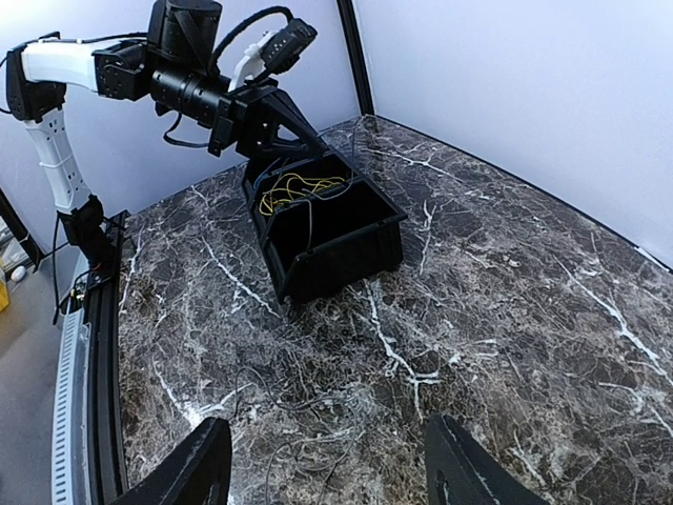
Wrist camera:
Distance from camera: which is greater, point <517, 466> or point <388, 189>?
Point <388, 189>

Distance from camera: which is greater, point <313, 13> or point <98, 291>?
Point <313, 13>

Distance from camera: which is greater, point <355, 24> or point <153, 432>?
Point <355, 24>

How far does the camera sit from point <383, 63>? Give it in mm.
817 mm

